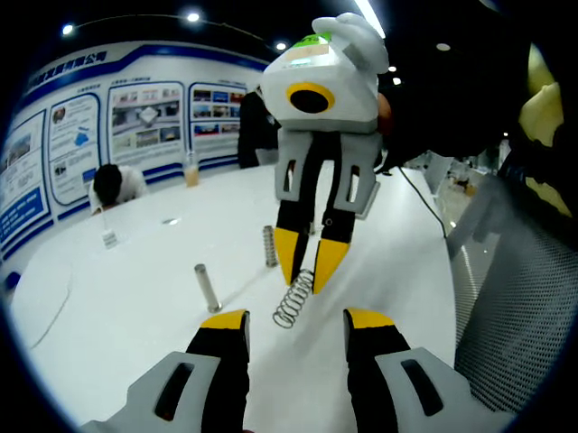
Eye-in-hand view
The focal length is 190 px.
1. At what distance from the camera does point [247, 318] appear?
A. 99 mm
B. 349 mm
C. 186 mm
A.
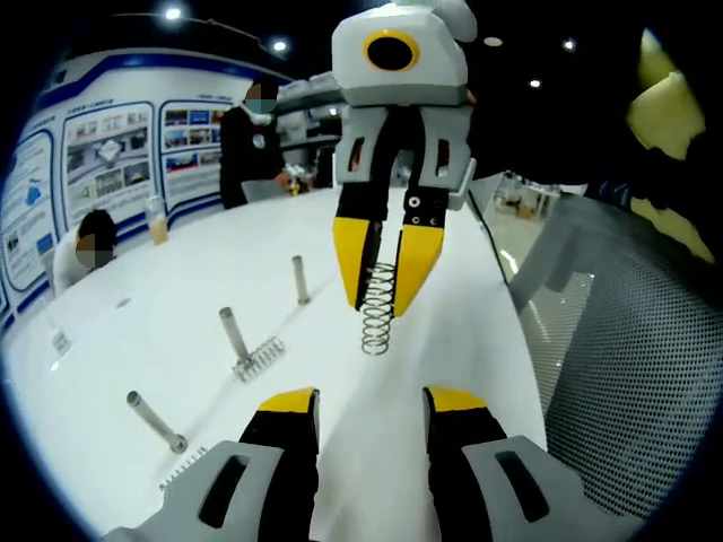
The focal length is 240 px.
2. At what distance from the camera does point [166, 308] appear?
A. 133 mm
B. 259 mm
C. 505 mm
B.
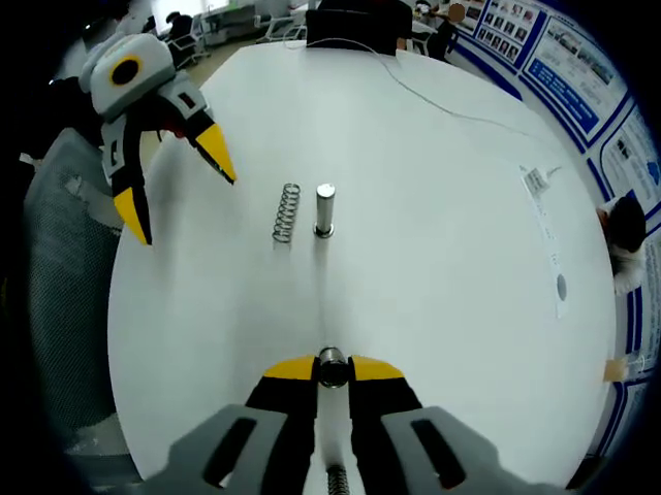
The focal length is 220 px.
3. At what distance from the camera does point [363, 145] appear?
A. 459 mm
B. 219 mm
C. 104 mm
B.
